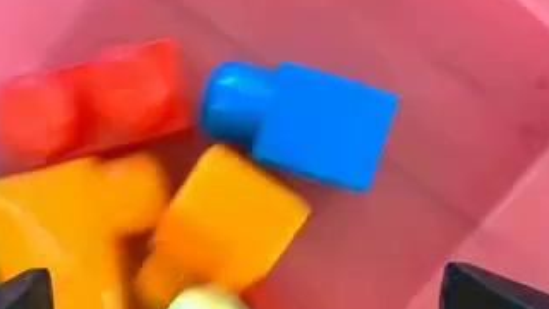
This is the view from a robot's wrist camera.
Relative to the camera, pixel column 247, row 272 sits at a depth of 15.3cm.
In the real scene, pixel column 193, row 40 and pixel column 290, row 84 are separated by 5.2cm, point to point.
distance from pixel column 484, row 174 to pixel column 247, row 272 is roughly 10.9cm
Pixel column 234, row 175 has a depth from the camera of 14.7cm.
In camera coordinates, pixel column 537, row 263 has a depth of 21.8cm.
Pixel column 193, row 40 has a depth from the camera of 20.9cm.
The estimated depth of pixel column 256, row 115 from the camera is 17.8cm.
